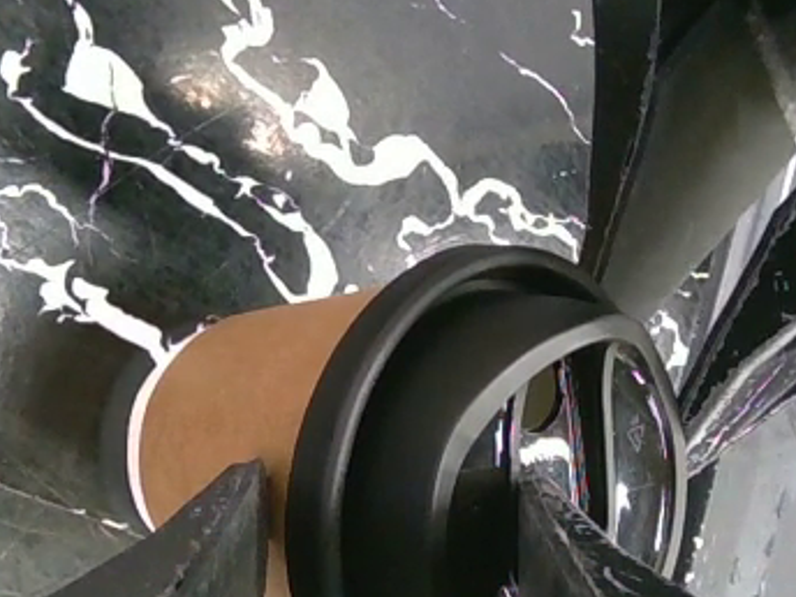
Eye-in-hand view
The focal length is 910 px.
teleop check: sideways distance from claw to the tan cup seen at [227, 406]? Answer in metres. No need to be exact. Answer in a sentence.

With respect to the gripper tips, the lateral displacement of the tan cup seen at [227, 406] is 0.03 meters left.

